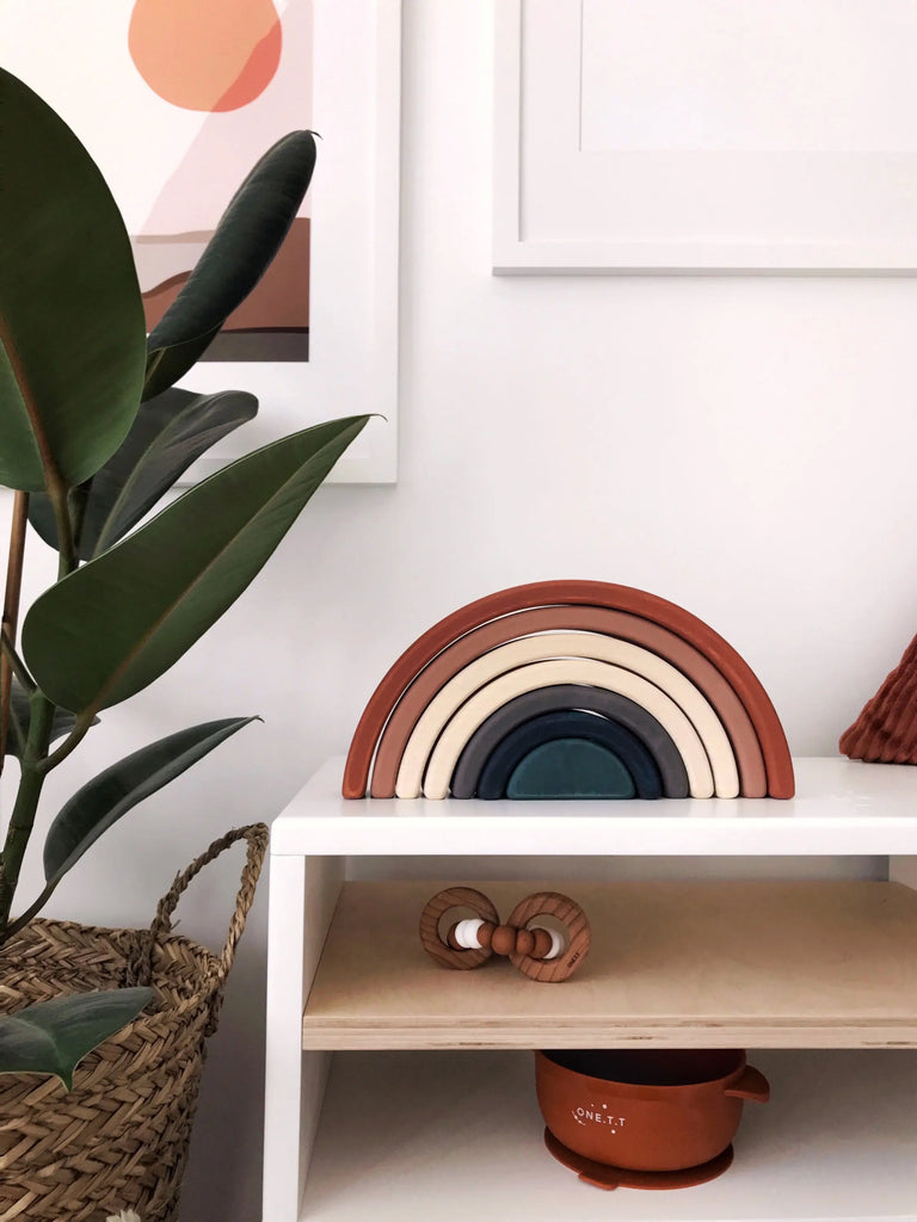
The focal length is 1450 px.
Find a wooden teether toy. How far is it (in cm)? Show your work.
Position in the image: (509, 936)
Opposite edges: (420, 925), (589, 940)
Apparent size = sqrt((589 - 420)**2 + (940 - 925)**2) = 170 px
True size ~ 10.2 cm
Distance = focal length * true size / apparent size = 1450 * 10.2 / 170 = 87.0 cm
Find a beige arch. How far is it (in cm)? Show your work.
Position in the image: (571, 649)
Opposite edges: (431, 701), (708, 701)
Apparent size = 708 - 431 = 277 px
True size ~ 17.5 cm
Distance = focal length * true size / apparent size = 1450 * 17.5 / 277 = 91.6 cm
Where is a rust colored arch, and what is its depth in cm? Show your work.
Position in the image: (568, 599)
Opposite edges: (393, 665), (756, 676)
Apparent size = sqrt((756 - 393)**2 + (676 - 665)**2) = 363 px
True size ~ 23.0 cm
Distance = focal length * true size / apparent size = 1450 * 23.0 / 363 = 91.9 cm
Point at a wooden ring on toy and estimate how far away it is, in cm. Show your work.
Position in the image: (568, 924)
Opposite edges: (549, 892), (557, 982)
Apparent size = sqrt((557 - 549)**2 + (982 - 892)**2) = 90 px
True size ~ 5.5 cm
Distance = focal length * true size / apparent size = 1450 * 5.5 / 90 = 88.6 cm
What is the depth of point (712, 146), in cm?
112.1
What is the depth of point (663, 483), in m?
1.135
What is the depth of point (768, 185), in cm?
111.9
